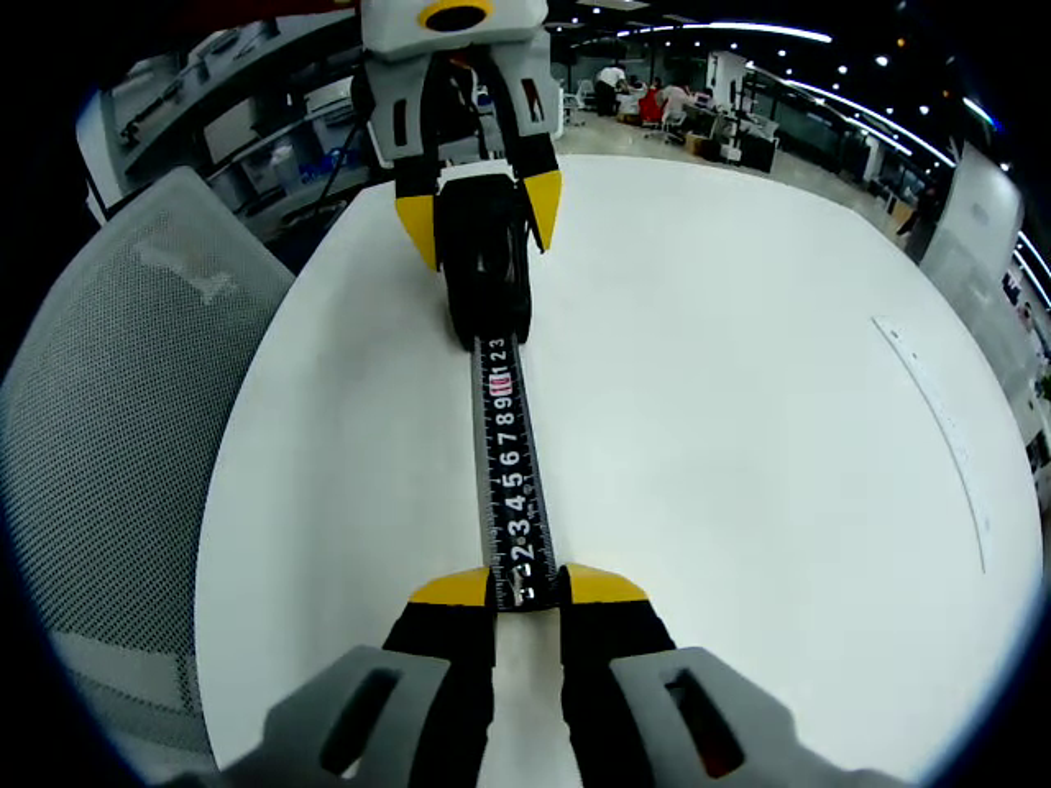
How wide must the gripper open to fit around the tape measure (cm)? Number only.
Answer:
2.4
